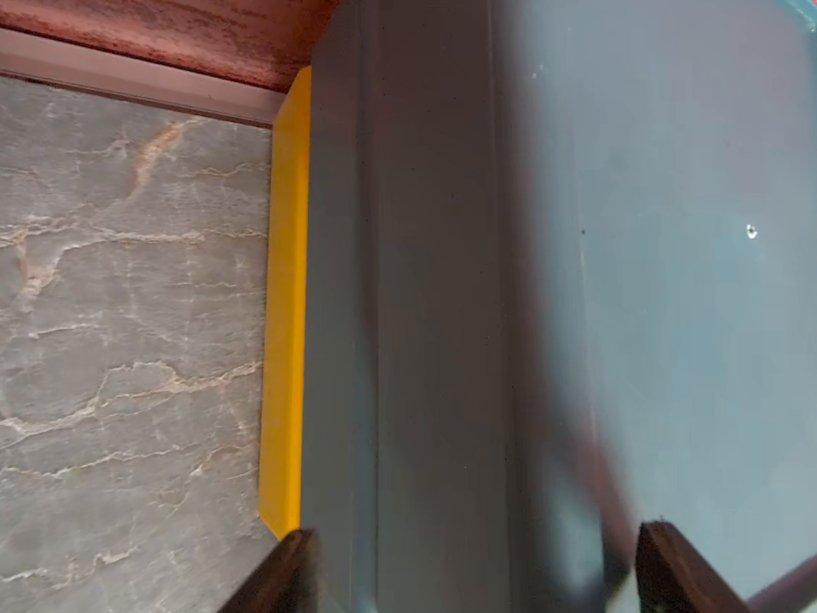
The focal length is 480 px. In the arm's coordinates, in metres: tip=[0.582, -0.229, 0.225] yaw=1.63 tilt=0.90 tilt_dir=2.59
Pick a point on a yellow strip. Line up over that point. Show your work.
Yellow strip: at (287, 244)
Going straight down, the gripper lands at: (481, 549)
Gap right in the picture: about -0.005 m
Gap up in the picture: about 0.093 m
Picture right, in the arm's axes = (cos(yaw), sin(yaw)) = (cos(1.63), sin(1.63)) = (-0.059, 0.998)
Picture up, in the arm's axes = (-sin(yaw), cos(yaw)) = (-0.998, -0.059)
Move = gap right * picture right + gap up * picture up = -0.005 * (-0.059, 0.998) + 0.093 * (-0.998, -0.059) = (-0.093, -0.010) m
New position = tip + move = (0.582, -0.229) + (-0.093, -0.010) = (0.489, -0.239) m
Length of the move = sqrt((-0.093)^2 + (-0.010)^2) = 0.094 m
Lined up before the move (within 0.02 m)? 0.094 >= 0.02, so no
